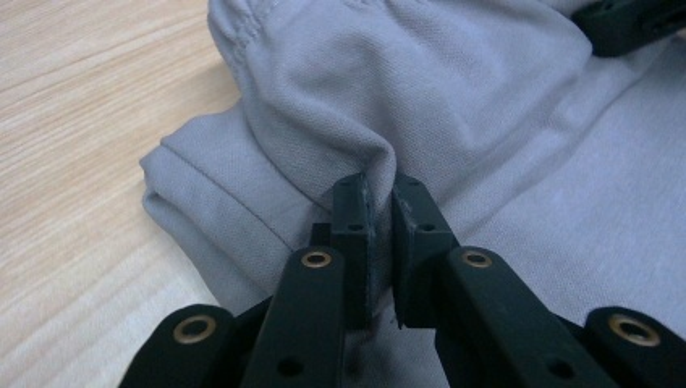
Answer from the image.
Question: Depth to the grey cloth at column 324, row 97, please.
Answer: ~10 centimetres

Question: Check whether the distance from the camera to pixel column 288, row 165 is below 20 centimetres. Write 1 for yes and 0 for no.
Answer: 1

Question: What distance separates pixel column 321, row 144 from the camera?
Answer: ~10 centimetres

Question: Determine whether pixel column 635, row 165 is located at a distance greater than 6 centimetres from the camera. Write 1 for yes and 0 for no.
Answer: 1

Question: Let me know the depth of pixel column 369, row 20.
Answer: ~10 centimetres

